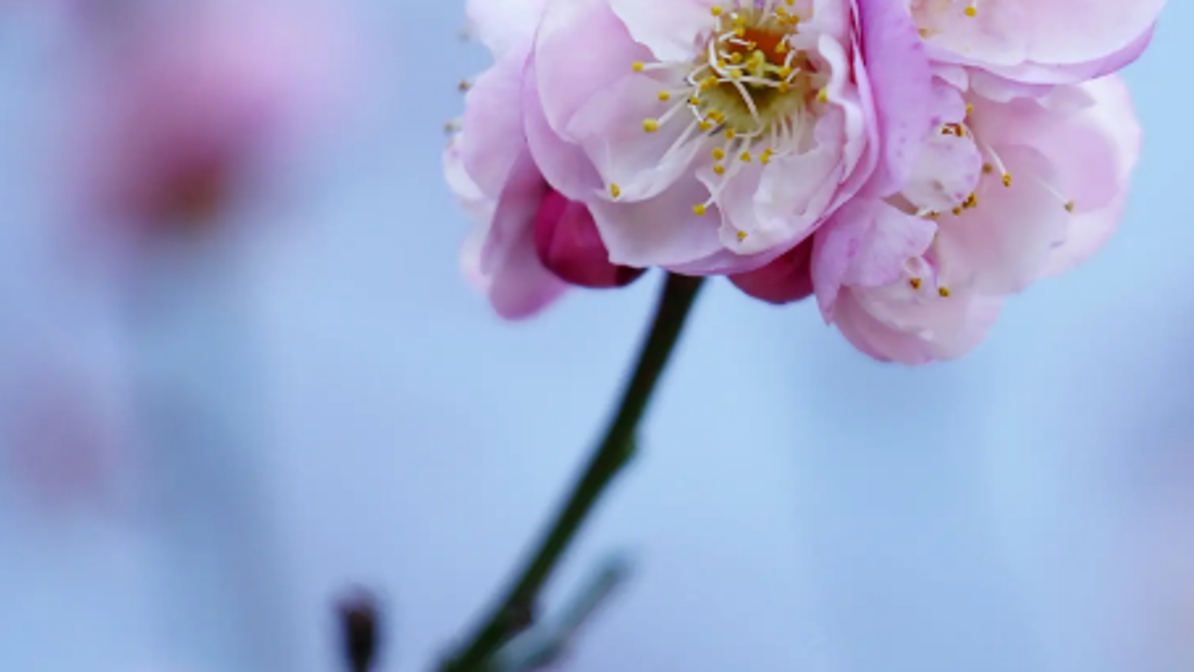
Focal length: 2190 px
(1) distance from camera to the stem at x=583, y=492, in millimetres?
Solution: 139 mm
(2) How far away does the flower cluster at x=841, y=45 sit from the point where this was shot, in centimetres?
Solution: 13.0 cm
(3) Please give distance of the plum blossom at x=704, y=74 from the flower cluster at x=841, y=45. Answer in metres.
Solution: 0.014 m
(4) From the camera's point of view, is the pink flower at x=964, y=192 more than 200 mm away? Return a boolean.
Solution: False
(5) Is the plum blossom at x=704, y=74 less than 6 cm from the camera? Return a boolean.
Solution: False
